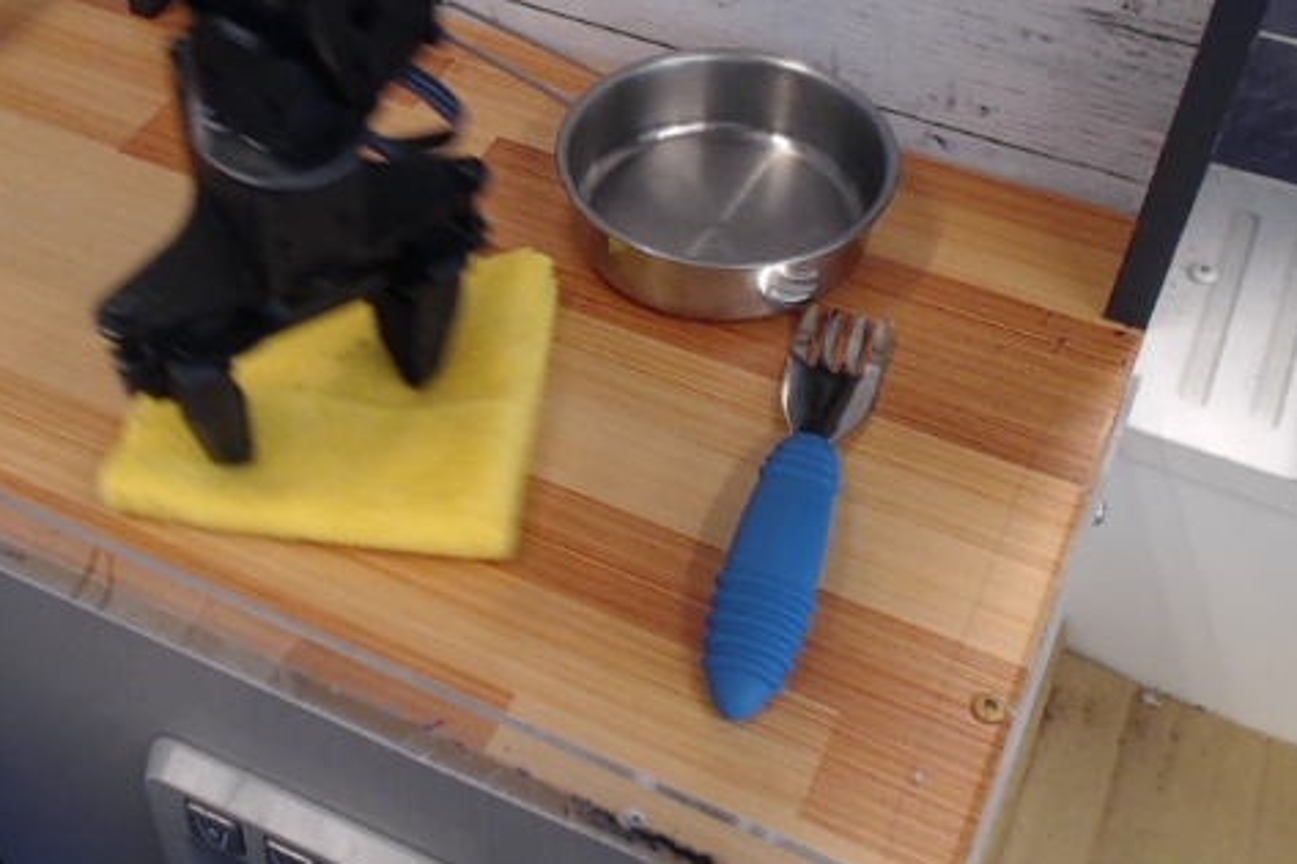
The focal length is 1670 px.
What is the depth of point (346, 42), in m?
0.336
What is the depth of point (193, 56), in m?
0.383
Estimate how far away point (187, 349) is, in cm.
40.4
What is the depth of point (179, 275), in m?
0.399
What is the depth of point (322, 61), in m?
0.347
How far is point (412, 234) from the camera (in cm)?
42.6
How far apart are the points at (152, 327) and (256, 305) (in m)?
0.026
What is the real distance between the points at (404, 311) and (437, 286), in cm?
2.2
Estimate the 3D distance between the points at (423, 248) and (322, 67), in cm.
8.6
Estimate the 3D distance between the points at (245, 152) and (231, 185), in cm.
2.2
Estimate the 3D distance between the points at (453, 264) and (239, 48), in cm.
10.0
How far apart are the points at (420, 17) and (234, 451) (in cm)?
13.8
